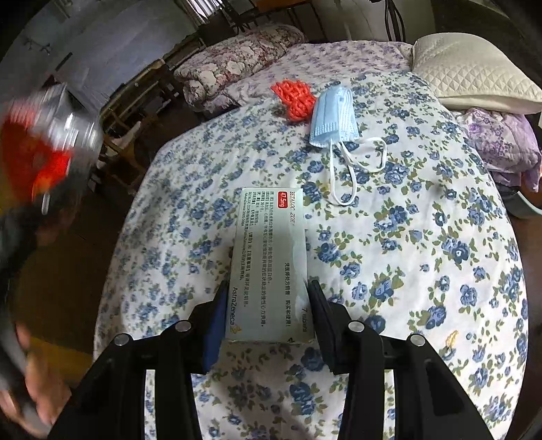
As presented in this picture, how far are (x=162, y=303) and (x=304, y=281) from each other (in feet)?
0.508

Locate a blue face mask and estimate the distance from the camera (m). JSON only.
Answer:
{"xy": [334, 117], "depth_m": 0.166}

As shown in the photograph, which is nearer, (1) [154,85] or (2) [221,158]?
(2) [221,158]

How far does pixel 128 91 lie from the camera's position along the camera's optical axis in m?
1.216

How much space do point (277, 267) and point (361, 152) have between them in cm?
13.4

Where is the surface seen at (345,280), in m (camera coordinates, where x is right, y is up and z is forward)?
(0.048, -0.038, 0.127)

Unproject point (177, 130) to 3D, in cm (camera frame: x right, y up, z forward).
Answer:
(-92.9, 90.7, 186.5)

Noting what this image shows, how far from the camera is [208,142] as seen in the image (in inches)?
11.94

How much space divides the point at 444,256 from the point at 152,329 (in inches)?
10.16

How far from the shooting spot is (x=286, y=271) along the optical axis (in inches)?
4.27

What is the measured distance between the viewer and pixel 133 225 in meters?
0.285

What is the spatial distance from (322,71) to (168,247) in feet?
2.878

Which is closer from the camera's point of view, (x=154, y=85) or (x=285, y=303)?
(x=285, y=303)

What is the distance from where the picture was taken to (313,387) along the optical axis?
9.9 centimetres

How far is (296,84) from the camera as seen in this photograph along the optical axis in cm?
22.2

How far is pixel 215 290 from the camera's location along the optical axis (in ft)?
0.540

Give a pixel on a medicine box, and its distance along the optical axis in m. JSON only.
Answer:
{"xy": [270, 260], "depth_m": 0.113}

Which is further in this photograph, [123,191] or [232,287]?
[123,191]

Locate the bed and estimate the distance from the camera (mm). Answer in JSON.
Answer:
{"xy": [426, 274], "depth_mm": 105}

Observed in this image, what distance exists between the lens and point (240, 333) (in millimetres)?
96
